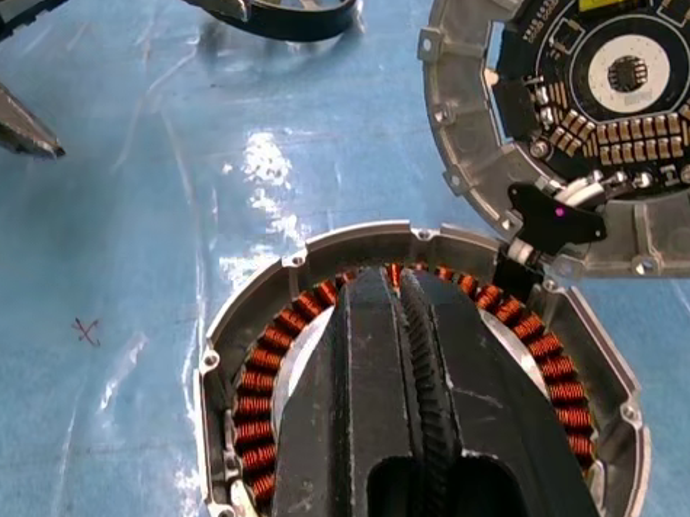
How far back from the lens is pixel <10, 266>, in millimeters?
191 mm
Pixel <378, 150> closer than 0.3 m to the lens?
yes
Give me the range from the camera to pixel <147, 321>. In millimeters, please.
176 mm
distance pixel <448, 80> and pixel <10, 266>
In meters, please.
0.155 m
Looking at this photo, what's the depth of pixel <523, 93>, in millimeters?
136 mm
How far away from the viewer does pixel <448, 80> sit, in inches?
5.6 in
